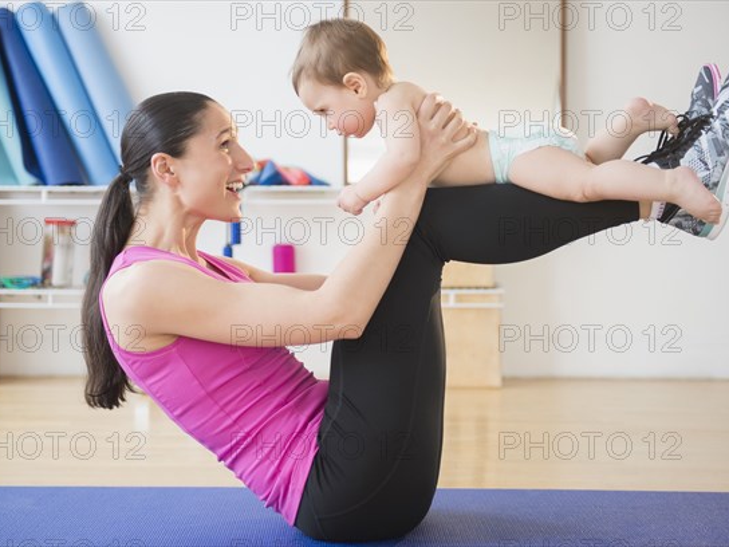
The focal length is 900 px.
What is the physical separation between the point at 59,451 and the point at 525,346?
2275 mm

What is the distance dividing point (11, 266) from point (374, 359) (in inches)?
132

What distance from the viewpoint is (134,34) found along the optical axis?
14.2 ft

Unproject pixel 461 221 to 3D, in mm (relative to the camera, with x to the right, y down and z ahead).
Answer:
(169, -90, 1565)

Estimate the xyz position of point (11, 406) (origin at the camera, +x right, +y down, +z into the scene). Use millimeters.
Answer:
(-1456, 550, 3712)

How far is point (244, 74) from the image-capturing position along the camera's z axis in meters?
4.33

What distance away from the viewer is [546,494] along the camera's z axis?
2.07 m

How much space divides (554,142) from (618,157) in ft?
0.59

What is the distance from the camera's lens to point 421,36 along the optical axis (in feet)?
13.8

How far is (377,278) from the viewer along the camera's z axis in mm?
1517

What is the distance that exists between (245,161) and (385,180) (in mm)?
307

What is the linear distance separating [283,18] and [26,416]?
216 cm

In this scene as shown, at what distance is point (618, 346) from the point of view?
170 inches

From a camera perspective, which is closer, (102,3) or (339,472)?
(339,472)

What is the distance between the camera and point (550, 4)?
4.21m

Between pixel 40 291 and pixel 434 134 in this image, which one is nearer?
pixel 434 134

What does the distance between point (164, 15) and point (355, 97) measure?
9.18 ft

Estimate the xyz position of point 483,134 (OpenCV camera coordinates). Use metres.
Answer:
(0.23, -0.27, 1.73)

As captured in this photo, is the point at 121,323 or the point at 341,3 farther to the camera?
the point at 341,3

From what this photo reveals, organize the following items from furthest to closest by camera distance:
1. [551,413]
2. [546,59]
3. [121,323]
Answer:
[546,59] > [551,413] > [121,323]

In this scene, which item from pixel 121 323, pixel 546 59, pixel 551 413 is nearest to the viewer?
pixel 121 323

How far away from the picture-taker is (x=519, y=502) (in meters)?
2.00

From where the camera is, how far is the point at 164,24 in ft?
14.2
